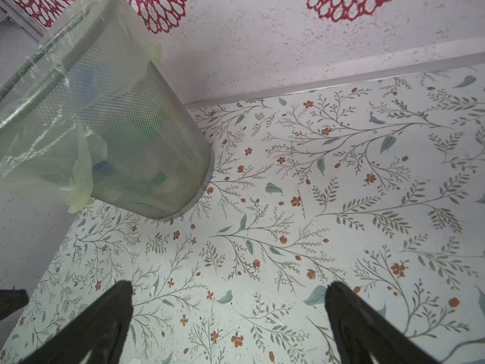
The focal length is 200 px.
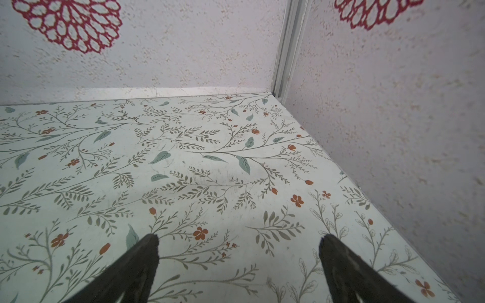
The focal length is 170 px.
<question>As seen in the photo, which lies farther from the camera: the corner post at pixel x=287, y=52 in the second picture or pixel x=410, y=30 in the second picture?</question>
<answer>the corner post at pixel x=287, y=52 in the second picture</answer>
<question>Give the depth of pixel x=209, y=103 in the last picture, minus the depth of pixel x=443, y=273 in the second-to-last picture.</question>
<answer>17.2 cm</answer>
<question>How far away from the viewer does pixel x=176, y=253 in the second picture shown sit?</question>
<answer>17.1 cm</answer>
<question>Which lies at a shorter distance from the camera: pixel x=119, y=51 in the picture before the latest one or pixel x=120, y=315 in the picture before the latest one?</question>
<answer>pixel x=120, y=315 in the picture before the latest one</answer>
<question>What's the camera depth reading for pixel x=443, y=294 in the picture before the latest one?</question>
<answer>23.1 cm</answer>
